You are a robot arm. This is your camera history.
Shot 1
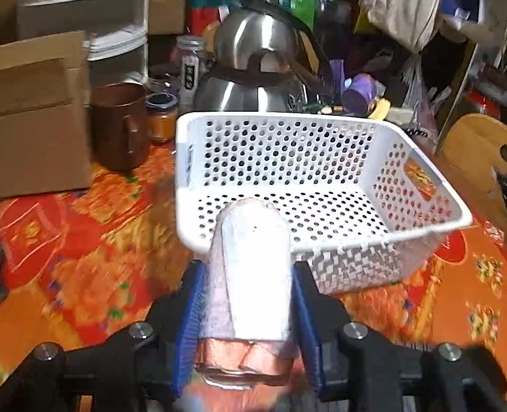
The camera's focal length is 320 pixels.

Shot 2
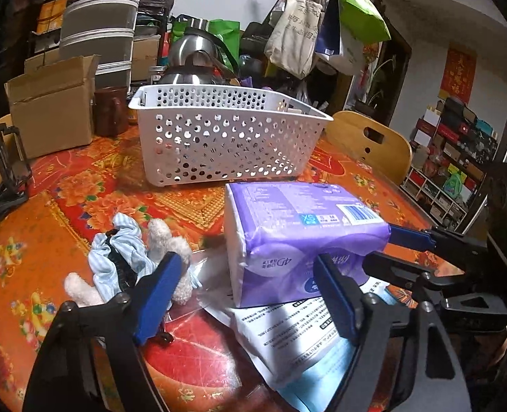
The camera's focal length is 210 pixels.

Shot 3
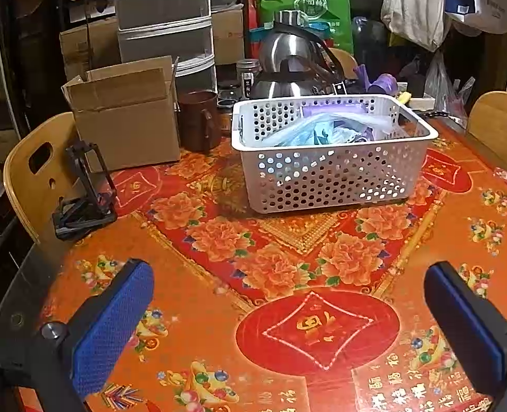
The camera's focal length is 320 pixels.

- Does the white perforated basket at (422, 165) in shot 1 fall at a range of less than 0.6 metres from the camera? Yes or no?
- Yes.
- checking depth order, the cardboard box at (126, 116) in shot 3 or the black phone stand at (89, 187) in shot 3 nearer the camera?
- The black phone stand.
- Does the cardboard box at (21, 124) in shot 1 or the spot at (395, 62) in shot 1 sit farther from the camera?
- The spot at (395, 62) in shot 1.
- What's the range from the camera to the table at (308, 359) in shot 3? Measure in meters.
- Approx. 0.302 metres.
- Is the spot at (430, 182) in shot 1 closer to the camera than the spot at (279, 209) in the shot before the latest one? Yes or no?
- No.
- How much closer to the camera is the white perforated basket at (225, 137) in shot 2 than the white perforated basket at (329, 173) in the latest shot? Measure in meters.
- 0.178 metres.
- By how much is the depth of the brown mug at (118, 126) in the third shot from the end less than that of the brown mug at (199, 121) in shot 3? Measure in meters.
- 0.232 metres.
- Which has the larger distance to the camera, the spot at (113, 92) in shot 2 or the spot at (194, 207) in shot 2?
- The spot at (113, 92) in shot 2.
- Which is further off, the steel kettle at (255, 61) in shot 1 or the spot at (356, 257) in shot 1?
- The steel kettle at (255, 61) in shot 1.
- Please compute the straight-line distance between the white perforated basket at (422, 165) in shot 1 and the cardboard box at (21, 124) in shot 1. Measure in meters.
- Approx. 0.507 metres.
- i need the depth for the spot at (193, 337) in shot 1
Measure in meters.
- Approx. 0.090 metres.
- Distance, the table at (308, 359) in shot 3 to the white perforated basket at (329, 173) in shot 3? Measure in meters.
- Approx. 0.250 metres.
